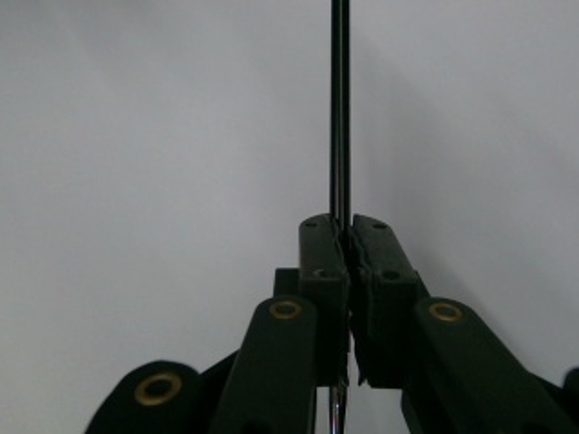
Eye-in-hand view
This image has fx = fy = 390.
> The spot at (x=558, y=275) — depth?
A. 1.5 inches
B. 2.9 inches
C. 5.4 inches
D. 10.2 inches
C
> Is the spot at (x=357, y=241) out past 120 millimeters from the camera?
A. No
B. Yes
A
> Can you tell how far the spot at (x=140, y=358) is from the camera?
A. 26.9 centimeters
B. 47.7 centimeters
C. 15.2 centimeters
C
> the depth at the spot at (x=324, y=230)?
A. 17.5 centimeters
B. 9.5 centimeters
B
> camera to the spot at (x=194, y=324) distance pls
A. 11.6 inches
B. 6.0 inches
B
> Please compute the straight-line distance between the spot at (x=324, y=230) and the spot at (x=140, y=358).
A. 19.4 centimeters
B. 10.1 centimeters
B
